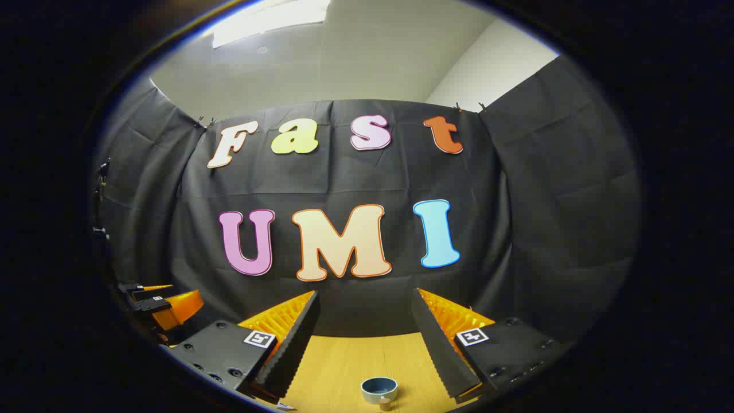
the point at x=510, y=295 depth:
63cm.
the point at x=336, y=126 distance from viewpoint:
86cm.
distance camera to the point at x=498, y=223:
75cm.
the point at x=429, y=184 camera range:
81cm.
